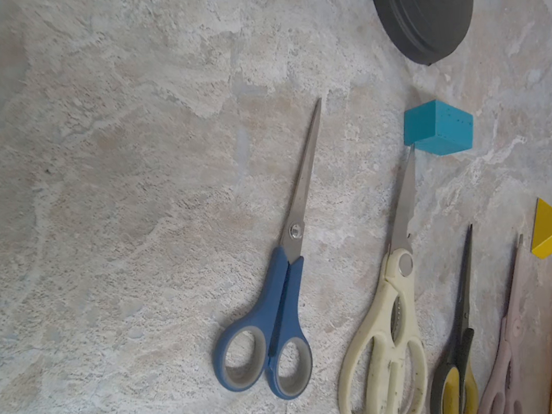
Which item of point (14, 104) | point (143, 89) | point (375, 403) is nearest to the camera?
point (14, 104)

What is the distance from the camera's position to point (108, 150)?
0.514ft

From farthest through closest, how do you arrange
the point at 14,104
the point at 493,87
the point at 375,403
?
the point at 493,87
the point at 375,403
the point at 14,104

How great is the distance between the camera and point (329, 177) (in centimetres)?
23.7

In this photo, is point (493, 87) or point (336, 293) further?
point (493, 87)

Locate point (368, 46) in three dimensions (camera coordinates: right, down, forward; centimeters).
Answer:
(6.3, -10.3, 26.9)

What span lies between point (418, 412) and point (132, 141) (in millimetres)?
258

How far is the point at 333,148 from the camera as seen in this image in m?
0.241

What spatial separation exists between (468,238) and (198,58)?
270 mm

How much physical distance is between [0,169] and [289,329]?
6.14 inches

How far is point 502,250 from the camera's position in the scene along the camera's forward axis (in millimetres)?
366

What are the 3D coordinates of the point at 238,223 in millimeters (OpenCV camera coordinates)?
(-22, 9, 193)

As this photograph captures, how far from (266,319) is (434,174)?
0.196m

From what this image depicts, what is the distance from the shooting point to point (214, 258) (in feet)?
0.599

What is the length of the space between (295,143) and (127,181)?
104 mm

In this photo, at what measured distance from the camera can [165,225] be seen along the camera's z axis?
16.9 cm

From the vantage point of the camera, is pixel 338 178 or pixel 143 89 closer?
pixel 143 89

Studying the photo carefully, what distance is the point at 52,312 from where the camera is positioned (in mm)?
136

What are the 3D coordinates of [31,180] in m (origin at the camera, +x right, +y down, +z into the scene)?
(-0.101, -0.010, 0.137)

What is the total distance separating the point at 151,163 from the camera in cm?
16.8

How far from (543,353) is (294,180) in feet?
1.254

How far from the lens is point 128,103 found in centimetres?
16.4

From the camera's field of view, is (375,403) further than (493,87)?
No
